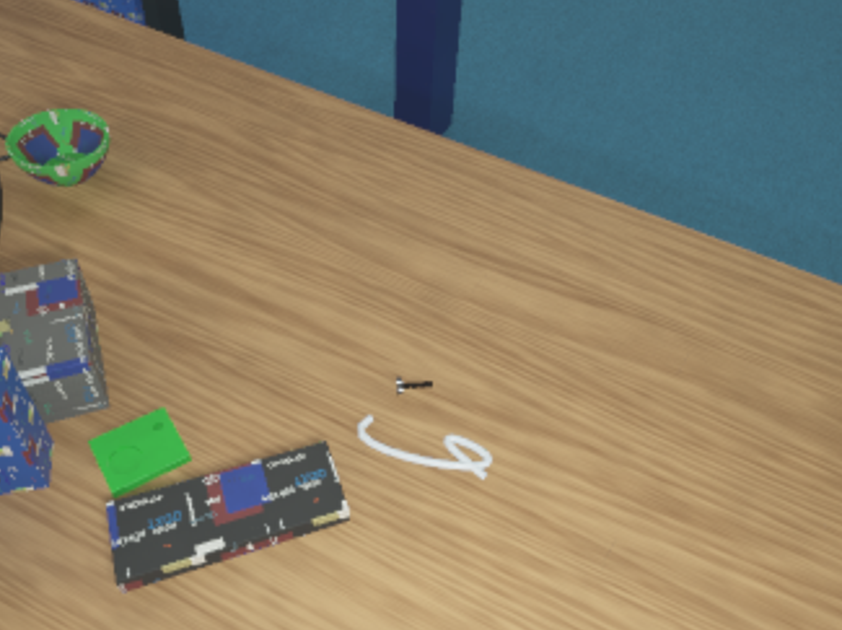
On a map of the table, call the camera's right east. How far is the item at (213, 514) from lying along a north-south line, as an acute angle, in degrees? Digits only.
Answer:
68
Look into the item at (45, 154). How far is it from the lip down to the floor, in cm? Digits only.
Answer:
4
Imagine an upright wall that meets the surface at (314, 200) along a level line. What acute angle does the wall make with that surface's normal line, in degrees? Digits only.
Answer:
0
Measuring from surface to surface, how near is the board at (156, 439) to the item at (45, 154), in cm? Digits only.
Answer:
29
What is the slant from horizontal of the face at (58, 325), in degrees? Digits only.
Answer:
0
